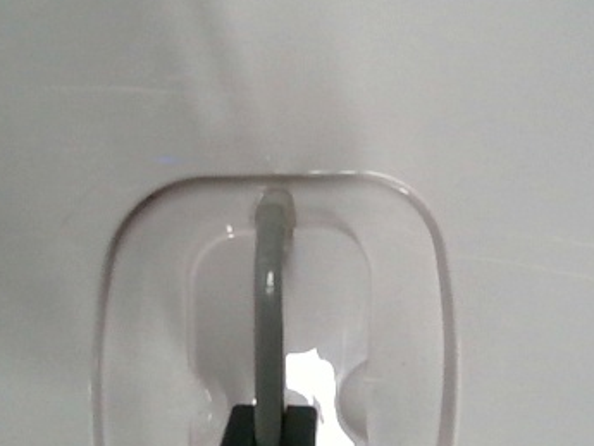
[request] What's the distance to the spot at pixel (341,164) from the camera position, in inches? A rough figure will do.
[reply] I'd estimate 7 inches.
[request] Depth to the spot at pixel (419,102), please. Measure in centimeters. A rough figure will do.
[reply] About 17 centimeters from the camera.
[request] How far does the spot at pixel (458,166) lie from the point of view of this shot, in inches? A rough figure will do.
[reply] 7 inches, roughly.
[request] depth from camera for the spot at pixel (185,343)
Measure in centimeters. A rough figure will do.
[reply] It's 18 centimeters away.
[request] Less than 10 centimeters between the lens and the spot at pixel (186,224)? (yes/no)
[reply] No.
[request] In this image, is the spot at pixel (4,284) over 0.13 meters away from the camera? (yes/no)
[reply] Yes.
